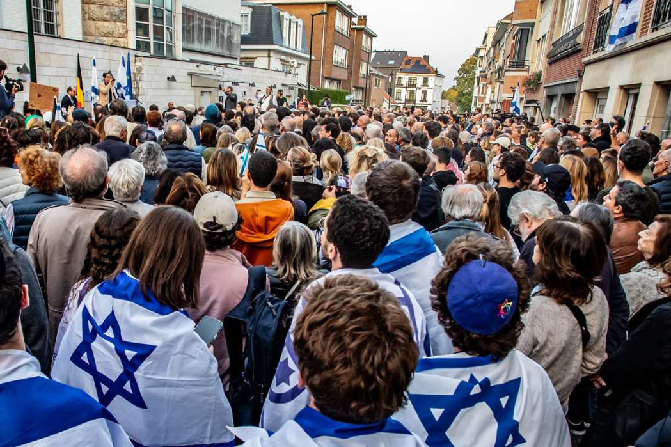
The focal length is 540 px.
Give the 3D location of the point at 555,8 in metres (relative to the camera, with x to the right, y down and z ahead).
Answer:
(9.84, -9.81, 28.47)

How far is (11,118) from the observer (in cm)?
689

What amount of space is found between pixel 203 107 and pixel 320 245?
23.4 meters

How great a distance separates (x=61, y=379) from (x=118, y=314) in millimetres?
462

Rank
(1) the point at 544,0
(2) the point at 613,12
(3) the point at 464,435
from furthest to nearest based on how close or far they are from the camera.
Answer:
(1) the point at 544,0 → (2) the point at 613,12 → (3) the point at 464,435

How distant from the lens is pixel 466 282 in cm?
208

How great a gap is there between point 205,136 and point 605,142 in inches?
276

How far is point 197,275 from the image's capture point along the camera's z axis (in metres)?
2.52

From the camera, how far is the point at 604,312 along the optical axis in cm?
315

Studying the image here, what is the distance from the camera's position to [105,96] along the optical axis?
46.5 feet

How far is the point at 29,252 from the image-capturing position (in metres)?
3.42

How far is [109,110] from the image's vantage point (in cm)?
945

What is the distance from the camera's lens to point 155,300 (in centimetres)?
237

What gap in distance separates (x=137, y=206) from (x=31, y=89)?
7.05 meters

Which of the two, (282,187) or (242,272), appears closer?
(242,272)

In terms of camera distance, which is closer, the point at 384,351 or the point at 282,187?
the point at 384,351

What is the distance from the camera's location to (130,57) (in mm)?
19243

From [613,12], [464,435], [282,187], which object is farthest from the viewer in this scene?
[613,12]

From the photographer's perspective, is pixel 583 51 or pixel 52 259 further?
pixel 583 51

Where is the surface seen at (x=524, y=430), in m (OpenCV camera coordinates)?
(0.68, 0.77, 2.10)

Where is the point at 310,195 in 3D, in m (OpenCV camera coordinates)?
(-0.29, -0.28, 5.68)

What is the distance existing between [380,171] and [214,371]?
185 cm

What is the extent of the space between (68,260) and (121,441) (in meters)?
1.92
